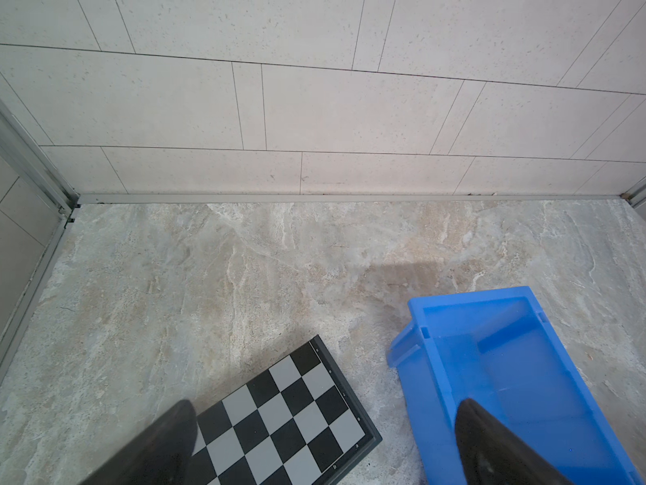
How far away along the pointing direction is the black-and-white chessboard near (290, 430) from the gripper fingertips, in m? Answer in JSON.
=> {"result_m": 0.101}
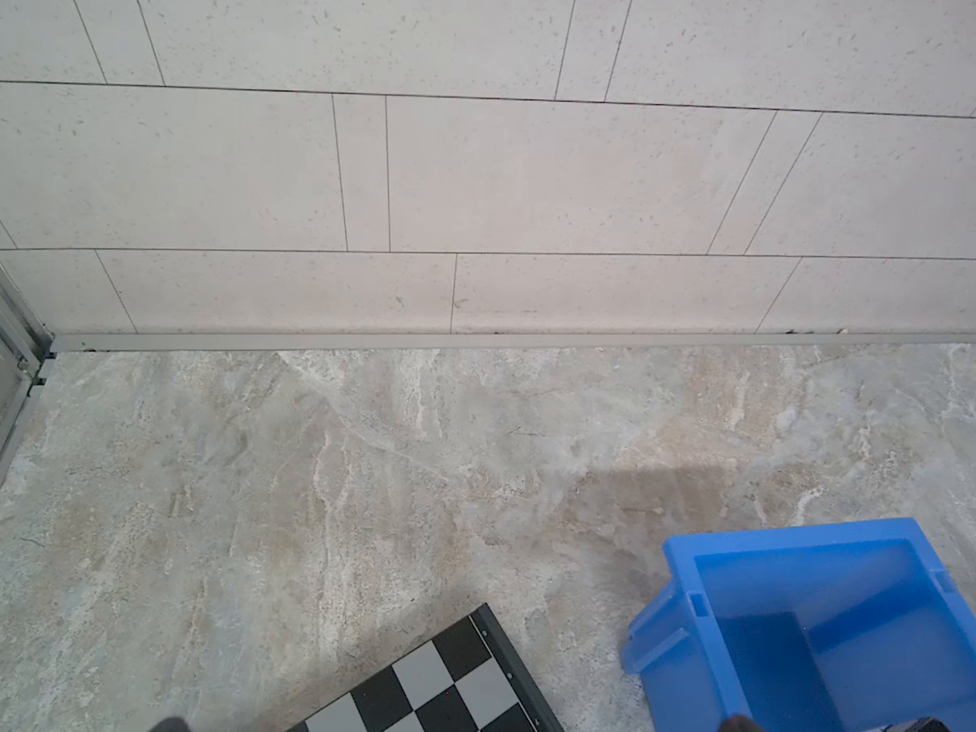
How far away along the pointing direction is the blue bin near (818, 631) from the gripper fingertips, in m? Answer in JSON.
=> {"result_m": 0.205}
